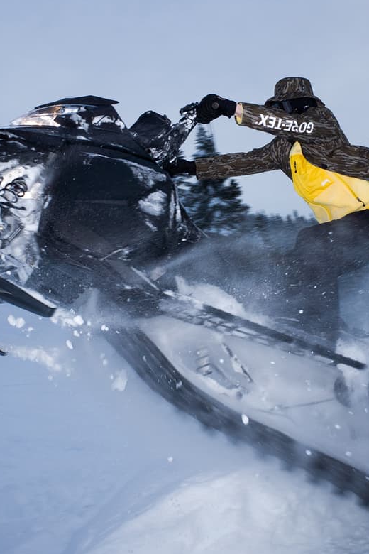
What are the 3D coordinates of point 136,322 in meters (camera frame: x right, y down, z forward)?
(-0.25, 0.24, 2.99)

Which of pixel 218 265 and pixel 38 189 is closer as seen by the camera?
pixel 38 189

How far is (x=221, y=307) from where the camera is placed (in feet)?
9.58

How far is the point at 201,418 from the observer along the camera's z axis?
329cm

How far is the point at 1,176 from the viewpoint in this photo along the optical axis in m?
2.34

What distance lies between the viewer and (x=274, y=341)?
280 cm

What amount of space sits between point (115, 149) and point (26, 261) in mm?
622

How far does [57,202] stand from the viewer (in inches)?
95.5

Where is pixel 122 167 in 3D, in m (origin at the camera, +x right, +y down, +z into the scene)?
(-0.27, -0.48, 2.50)

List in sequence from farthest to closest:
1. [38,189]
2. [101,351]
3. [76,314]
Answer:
[101,351], [76,314], [38,189]

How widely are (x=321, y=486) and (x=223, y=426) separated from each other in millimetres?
605

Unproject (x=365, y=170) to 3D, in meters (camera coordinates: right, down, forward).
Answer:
(0.83, -0.49, 2.60)

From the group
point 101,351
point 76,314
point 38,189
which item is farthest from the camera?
point 101,351

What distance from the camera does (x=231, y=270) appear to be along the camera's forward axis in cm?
294

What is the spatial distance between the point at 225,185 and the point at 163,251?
847cm

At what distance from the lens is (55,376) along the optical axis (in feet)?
16.4

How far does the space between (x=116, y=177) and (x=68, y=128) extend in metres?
0.29

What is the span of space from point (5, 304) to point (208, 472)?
6661 millimetres

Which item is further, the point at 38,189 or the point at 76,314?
the point at 76,314

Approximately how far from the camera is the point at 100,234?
8.28 ft

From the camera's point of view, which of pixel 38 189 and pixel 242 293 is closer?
pixel 38 189

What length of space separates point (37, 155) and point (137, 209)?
479 mm

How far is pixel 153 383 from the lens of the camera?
11.0 feet
